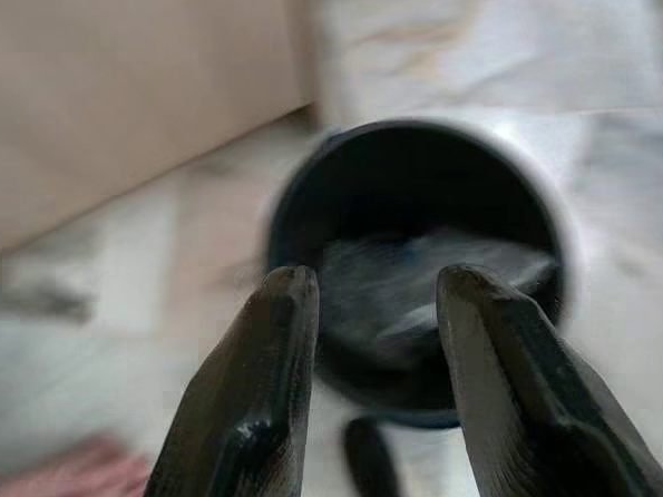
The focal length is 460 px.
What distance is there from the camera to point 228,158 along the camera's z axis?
772mm

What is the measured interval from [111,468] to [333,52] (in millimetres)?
727

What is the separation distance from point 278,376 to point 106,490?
656 millimetres

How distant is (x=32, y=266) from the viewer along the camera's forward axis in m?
0.72

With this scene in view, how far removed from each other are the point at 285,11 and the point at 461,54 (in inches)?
16.18

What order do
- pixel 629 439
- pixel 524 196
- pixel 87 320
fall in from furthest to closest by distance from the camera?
pixel 87 320
pixel 524 196
pixel 629 439

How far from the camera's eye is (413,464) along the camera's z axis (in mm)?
613

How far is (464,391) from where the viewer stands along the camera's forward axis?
88 mm

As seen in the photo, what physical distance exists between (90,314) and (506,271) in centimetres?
59.7

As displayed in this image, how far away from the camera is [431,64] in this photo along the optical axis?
0.79 meters

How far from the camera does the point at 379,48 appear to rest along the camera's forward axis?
800 mm

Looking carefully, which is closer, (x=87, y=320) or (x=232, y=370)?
(x=232, y=370)

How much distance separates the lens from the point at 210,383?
0.06 metres

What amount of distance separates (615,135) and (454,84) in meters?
0.29

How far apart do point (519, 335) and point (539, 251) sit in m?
0.39

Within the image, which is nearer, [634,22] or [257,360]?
[257,360]

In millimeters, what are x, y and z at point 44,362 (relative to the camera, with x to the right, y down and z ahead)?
(-431, 172, 696)

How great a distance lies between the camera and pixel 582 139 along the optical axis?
755 millimetres

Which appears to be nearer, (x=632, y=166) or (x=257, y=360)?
(x=257, y=360)

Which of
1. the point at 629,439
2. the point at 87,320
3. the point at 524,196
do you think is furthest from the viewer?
the point at 87,320

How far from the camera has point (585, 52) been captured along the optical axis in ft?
2.58

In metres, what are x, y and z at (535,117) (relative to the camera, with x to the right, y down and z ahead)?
(0.347, -0.223, 0.763)

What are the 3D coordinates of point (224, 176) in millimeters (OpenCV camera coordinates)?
(-177, -120, 764)
